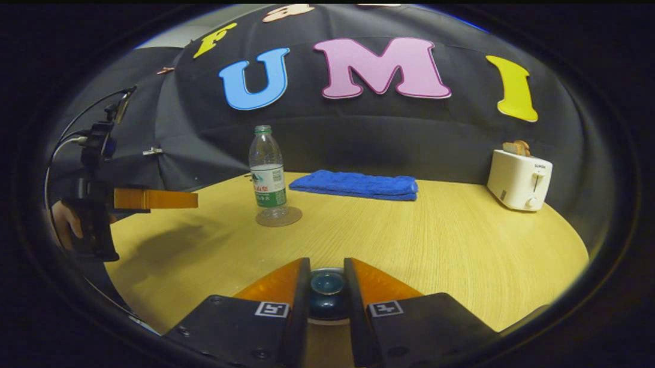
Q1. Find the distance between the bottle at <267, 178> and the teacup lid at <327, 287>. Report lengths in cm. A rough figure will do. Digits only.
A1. 27

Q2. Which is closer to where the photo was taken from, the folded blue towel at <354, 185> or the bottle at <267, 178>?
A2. bottle

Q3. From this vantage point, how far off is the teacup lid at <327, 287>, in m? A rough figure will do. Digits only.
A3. 0.11

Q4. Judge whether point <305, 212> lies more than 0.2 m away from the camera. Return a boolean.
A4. True

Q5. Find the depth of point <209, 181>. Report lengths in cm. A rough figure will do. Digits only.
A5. 86

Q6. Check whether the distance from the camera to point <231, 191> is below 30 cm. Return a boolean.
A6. False

